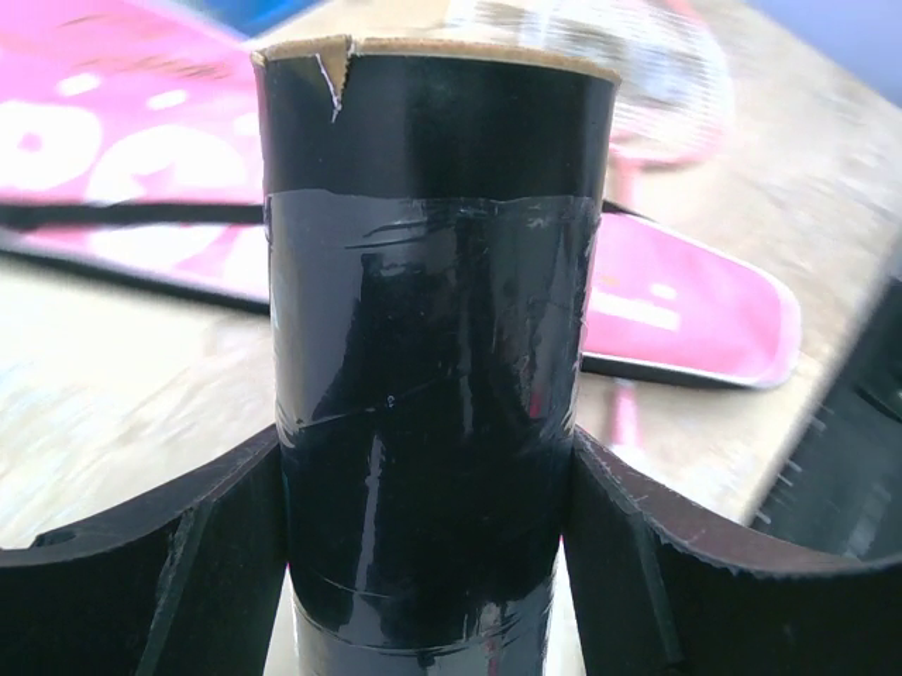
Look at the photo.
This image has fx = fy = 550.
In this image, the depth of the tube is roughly 8.6 cm.
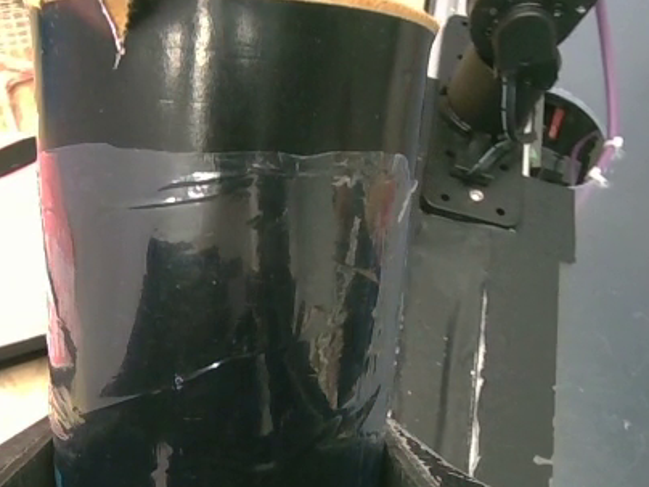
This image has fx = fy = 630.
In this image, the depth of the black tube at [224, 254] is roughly 8.4 cm.
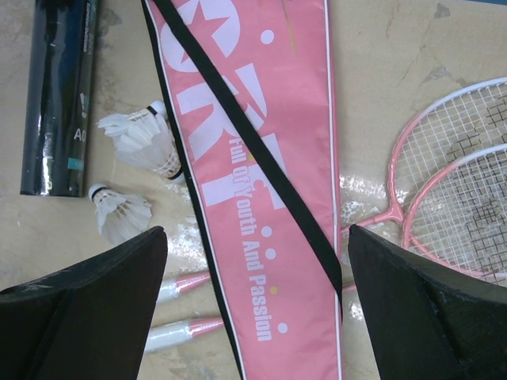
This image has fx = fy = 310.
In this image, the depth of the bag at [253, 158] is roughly 35.1 cm.
